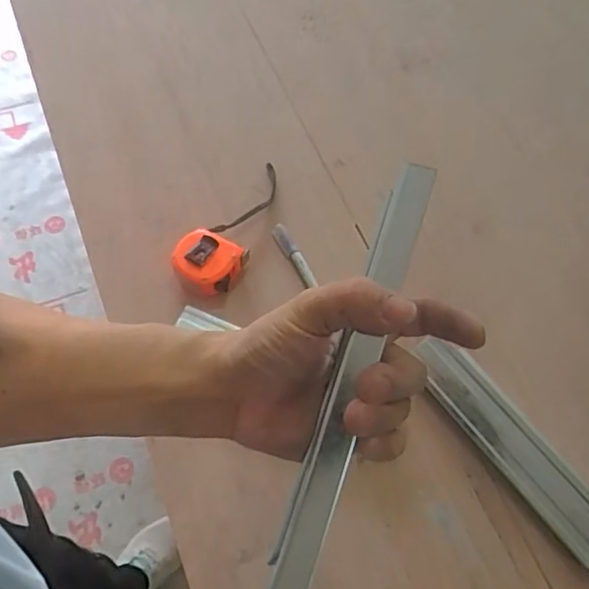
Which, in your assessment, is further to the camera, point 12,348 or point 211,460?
point 211,460

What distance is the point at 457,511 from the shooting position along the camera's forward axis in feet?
1.75

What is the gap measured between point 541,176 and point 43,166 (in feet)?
4.46

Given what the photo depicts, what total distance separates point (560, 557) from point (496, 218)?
36.8 centimetres

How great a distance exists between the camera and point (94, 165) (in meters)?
0.69

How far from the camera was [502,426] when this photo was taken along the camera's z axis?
55.2 cm

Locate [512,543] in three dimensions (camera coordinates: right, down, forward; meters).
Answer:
(0.197, 0.226, 0.524)

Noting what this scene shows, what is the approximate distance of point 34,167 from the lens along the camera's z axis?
1608mm

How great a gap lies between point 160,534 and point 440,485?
796mm

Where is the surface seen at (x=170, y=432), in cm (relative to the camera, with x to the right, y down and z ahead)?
(-7.0, 7.9, 32.9)

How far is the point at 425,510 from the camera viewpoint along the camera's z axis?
53.1cm

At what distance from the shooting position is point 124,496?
1.23m

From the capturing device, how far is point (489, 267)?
0.64 meters

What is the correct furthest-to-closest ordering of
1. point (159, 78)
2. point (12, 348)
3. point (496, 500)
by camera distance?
point (159, 78) → point (496, 500) → point (12, 348)

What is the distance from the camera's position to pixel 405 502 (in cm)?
53.1

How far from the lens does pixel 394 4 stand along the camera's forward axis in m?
0.86

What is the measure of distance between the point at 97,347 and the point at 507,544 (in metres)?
0.42

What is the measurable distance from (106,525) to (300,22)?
3.374 ft

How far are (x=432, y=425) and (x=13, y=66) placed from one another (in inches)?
70.49

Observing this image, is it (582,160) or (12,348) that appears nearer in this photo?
(12,348)

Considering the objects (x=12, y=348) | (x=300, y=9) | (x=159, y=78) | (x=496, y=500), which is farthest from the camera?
(x=300, y=9)

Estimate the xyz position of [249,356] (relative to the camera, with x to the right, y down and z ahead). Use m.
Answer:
(-0.023, 0.031, 0.295)

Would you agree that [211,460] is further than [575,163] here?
No
